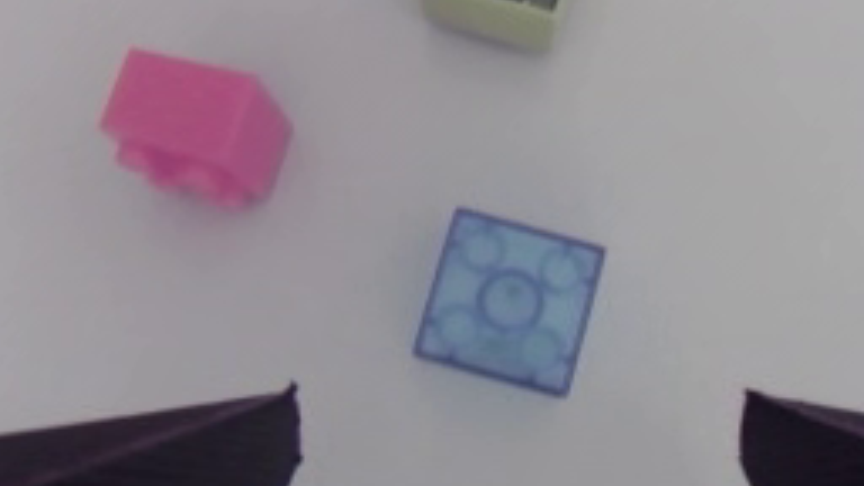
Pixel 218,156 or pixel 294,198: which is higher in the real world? It's pixel 218,156.
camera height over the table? It's 16.7 centimetres up.
